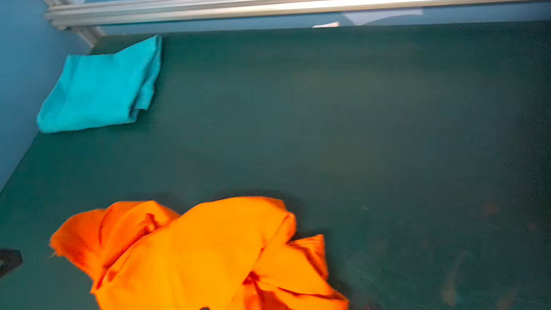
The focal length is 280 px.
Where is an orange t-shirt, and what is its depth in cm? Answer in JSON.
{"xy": [164, 264], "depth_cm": 33.8}
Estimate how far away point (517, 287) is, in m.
0.29
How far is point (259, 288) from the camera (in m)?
0.33
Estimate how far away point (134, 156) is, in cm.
50.6
